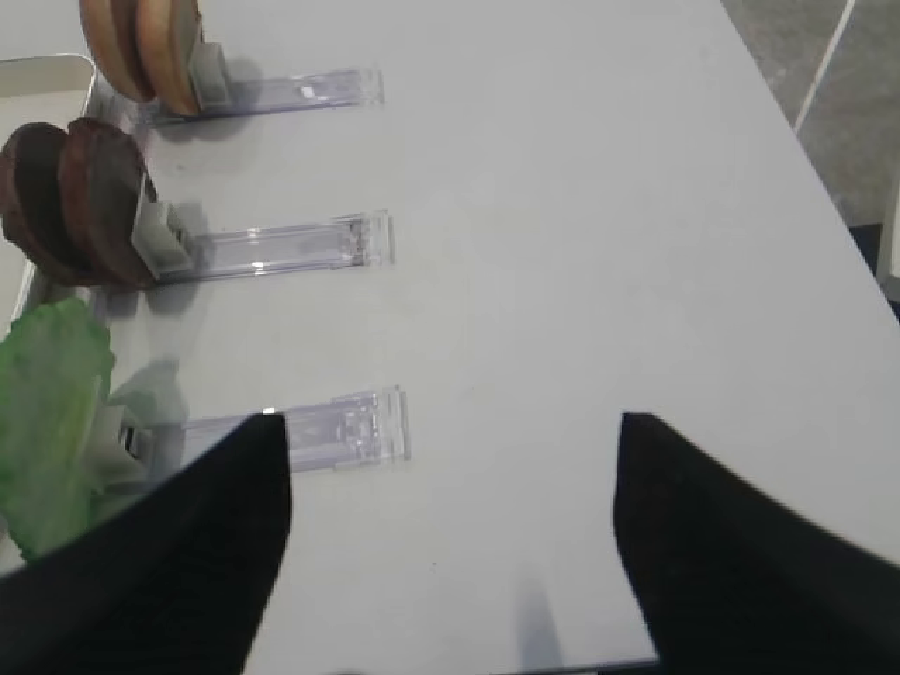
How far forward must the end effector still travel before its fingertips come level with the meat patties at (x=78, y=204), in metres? 0.226 metres
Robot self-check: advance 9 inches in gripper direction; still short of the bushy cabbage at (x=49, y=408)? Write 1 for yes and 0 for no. 0
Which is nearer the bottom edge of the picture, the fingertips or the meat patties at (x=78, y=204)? the fingertips
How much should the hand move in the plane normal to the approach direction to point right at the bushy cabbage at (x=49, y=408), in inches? left: 6.3 inches, down: 2.7 inches
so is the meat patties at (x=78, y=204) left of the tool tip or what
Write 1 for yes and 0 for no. 1
